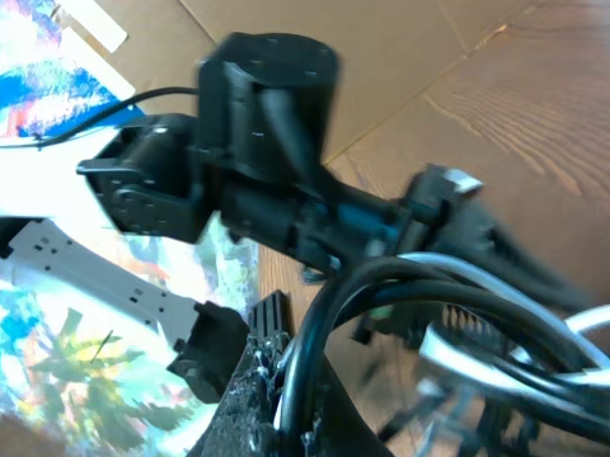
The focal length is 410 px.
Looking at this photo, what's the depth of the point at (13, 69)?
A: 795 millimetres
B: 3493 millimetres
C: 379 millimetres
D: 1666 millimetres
A: 795 millimetres

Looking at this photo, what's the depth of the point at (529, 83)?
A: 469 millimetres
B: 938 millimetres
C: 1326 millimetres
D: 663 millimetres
D: 663 millimetres

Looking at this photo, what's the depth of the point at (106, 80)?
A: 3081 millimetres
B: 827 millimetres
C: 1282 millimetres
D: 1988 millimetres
B: 827 millimetres

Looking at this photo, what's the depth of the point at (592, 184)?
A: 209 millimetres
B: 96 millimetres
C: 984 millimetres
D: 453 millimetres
D: 453 millimetres

